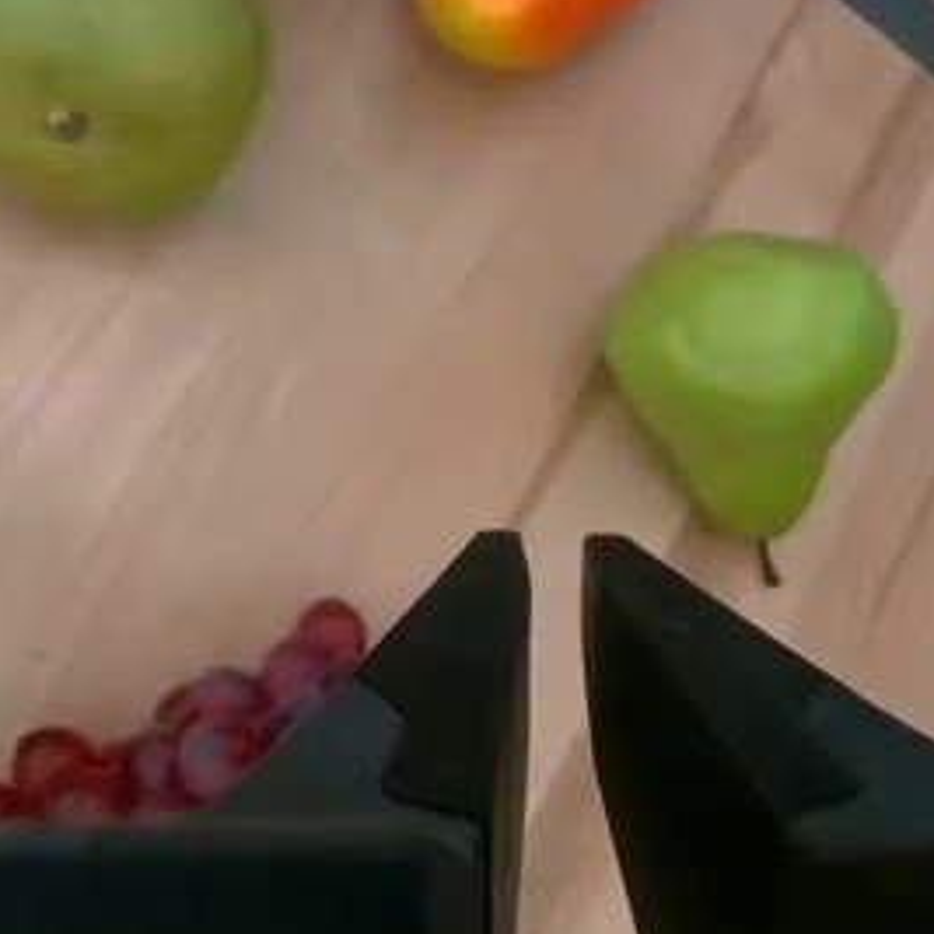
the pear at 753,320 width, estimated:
7 centimeters.
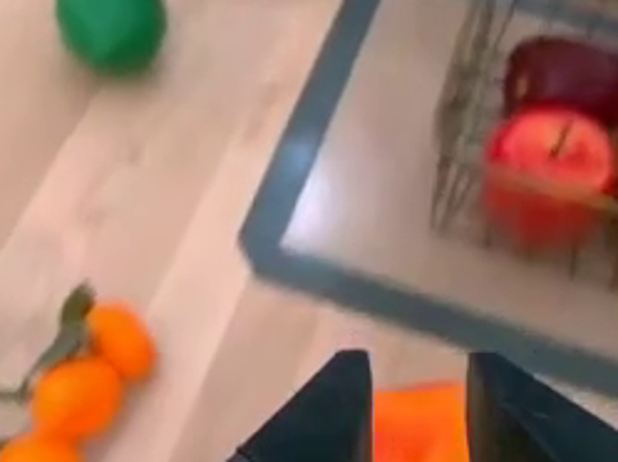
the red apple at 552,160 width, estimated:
7 centimeters.
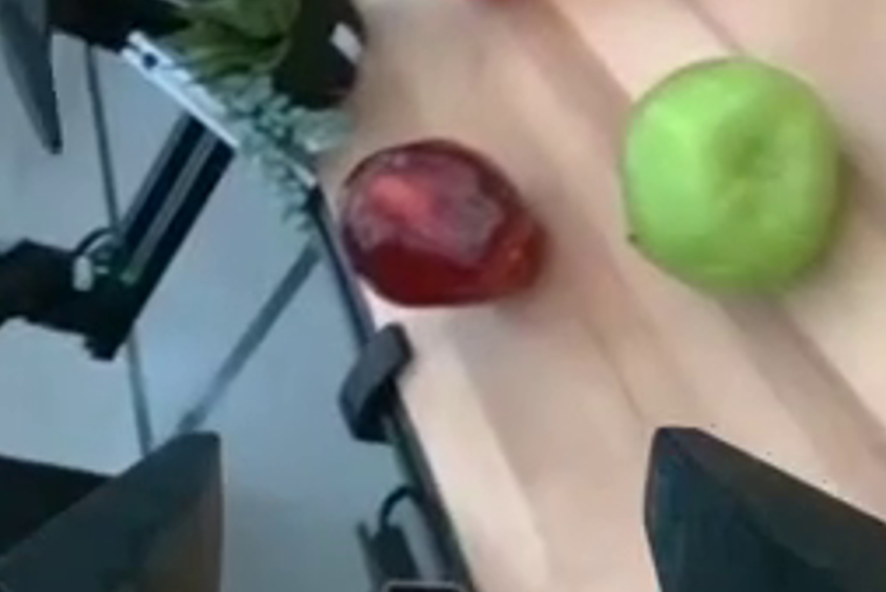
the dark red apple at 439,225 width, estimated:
8 centimeters.
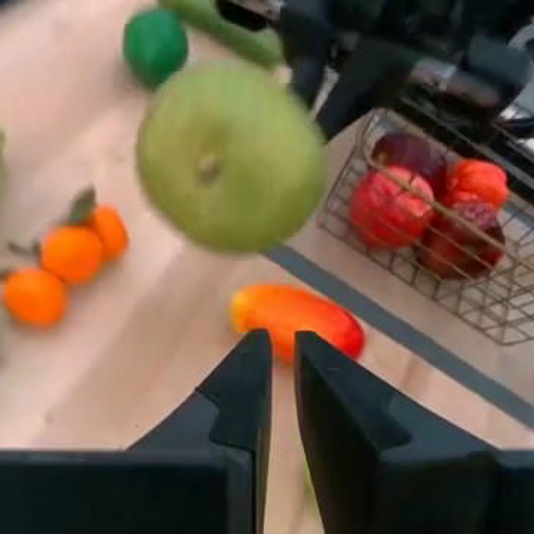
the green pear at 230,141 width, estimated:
8 centimeters.
